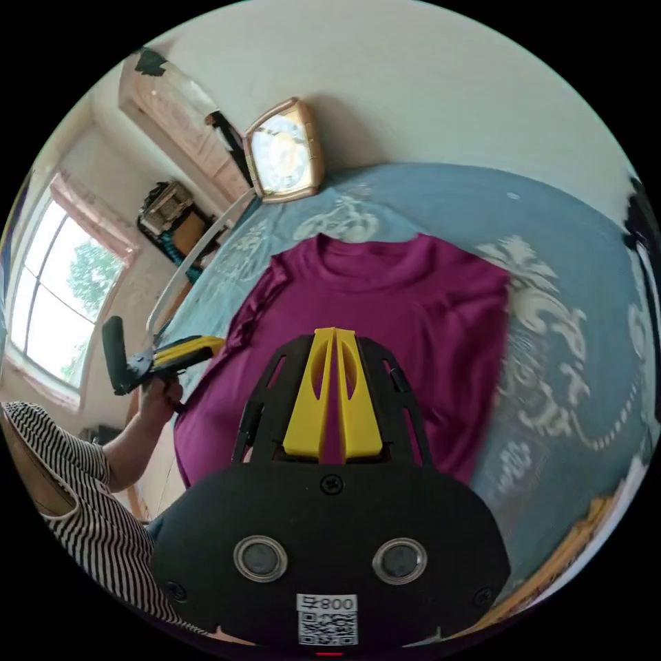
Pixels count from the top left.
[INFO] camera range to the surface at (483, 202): 25.9 centimetres
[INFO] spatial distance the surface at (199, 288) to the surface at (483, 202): 96.4 centimetres
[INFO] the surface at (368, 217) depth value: 37.8 centimetres
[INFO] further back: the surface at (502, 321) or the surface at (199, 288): The surface at (199, 288)
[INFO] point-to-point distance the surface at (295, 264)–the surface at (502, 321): 39.9 centimetres
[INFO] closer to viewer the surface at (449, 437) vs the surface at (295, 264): The surface at (449, 437)
